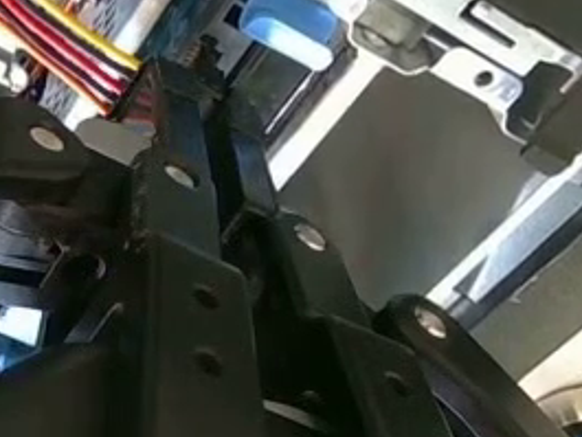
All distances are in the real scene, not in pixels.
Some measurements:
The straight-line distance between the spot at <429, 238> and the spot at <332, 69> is 6 centimeters.
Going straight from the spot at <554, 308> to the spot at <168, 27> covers 9 centimeters.
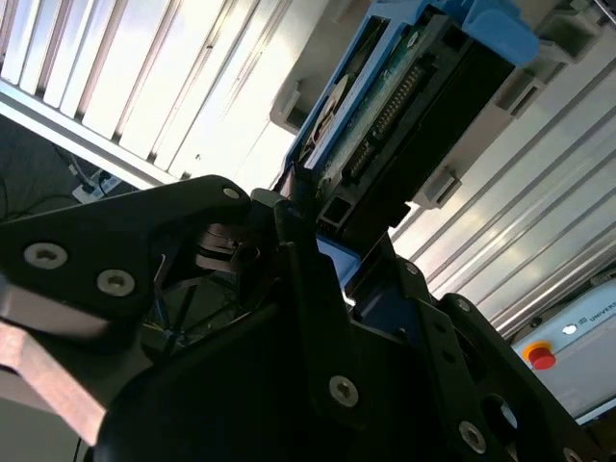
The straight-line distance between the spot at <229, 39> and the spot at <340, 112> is 24 centimeters.
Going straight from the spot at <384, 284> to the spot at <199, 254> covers 6 centimeters.
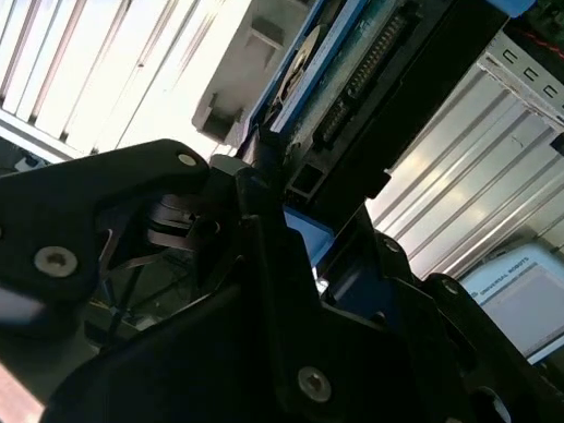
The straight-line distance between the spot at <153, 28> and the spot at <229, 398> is 47 centimeters.
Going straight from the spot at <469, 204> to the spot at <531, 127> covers 12 centimeters.
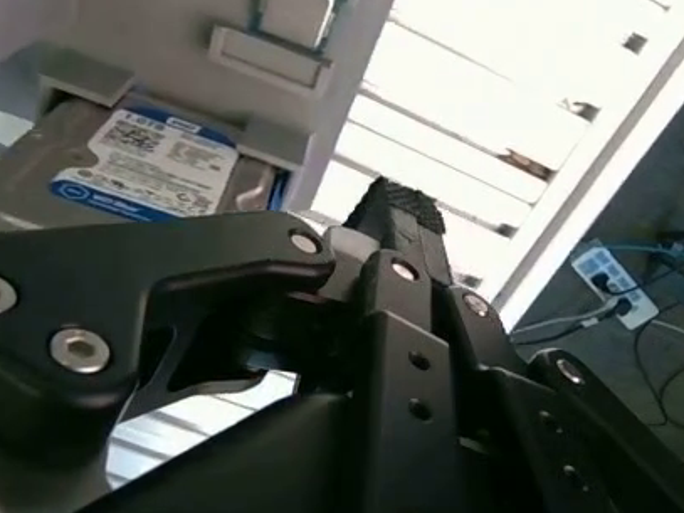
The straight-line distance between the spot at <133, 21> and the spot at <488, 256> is 23 centimeters.
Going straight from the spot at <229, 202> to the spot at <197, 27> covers 10 centimeters.
